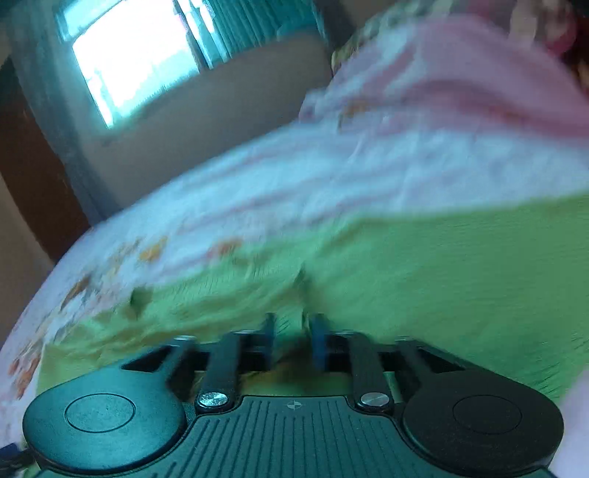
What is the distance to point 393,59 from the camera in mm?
380

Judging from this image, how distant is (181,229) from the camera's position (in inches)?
17.20

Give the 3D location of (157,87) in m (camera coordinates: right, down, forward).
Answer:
(-0.881, -1.085, 1.382)

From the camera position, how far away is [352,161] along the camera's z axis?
365 millimetres

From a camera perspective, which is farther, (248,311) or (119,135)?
(119,135)

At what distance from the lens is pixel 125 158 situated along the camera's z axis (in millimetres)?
1467

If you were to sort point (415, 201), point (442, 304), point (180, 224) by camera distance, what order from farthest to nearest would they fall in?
1. point (180, 224)
2. point (415, 201)
3. point (442, 304)

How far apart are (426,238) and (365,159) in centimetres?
20.0

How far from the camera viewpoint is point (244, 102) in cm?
136.7

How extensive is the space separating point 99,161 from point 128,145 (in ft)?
0.916

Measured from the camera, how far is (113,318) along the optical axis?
0.952 feet

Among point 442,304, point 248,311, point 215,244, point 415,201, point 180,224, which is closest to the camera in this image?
point 442,304

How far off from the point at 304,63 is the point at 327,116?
960mm

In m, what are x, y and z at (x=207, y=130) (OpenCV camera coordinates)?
(-0.494, -0.724, 1.433)

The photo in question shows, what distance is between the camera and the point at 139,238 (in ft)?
1.726

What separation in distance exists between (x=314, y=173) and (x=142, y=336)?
0.306 meters

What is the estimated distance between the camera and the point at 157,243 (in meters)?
0.438

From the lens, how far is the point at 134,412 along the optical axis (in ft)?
0.151

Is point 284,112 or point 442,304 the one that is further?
point 284,112

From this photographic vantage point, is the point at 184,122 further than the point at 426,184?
Yes

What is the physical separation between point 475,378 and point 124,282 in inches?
17.33

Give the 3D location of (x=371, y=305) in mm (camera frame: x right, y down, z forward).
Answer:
(50, 32, 165)

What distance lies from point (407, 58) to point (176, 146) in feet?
4.794
